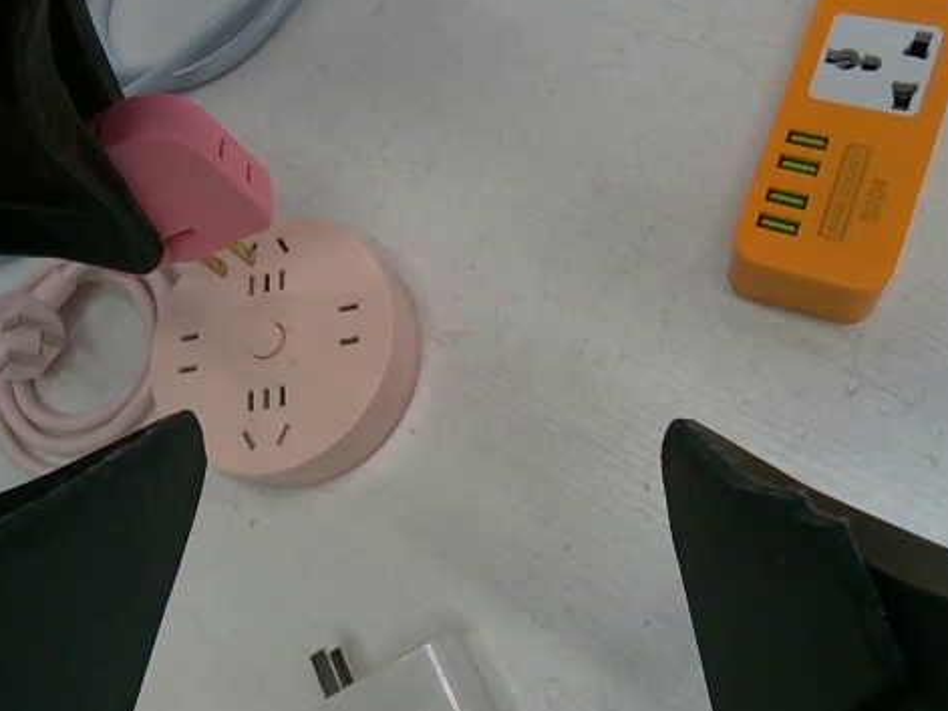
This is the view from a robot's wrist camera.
From the camera's view, which side of the pink plug adapter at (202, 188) faces away from the orange power strip, left or right, so a sideways reach there won't hit the orange power strip?
A) right
B) left
B)
Sweeping a vertical line from the image's left edge toward its right, would it reach the pink plug adapter before the orange power strip?
A) yes
B) no
A)
